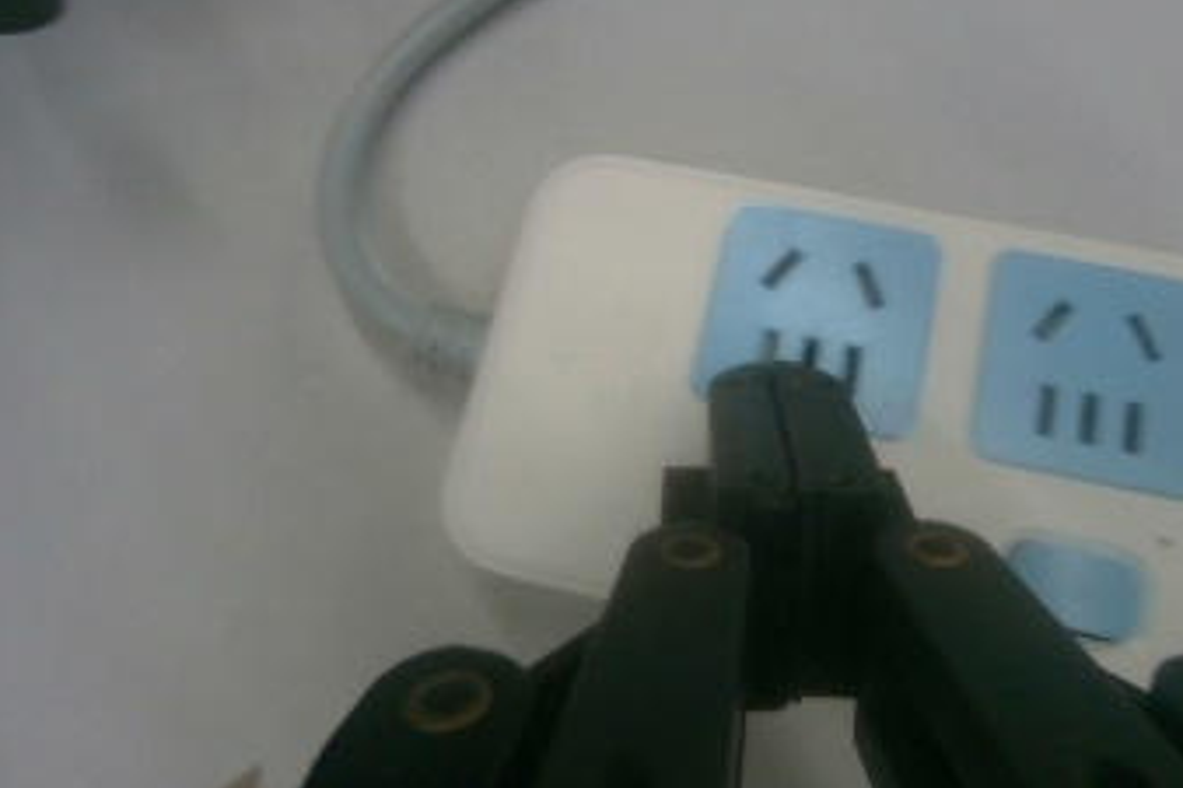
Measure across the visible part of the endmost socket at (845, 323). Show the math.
True span ≈ 3.3 cm
Edges: (713, 297), (926, 340)
Span in the image = √((926 - 713)² + (340 - 297)²) = 217 px
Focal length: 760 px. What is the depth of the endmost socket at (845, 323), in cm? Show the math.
Depth = focal length × true span / span in the image = 760 × 3.3 / 217 = 11.6 cm
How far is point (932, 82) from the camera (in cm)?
16.1
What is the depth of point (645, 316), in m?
0.118
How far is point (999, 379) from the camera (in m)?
0.113
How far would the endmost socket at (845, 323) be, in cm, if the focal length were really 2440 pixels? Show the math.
Depth = focal length × true span / span in the image = 2440 × 3.3 / 217 = 37.1 cm
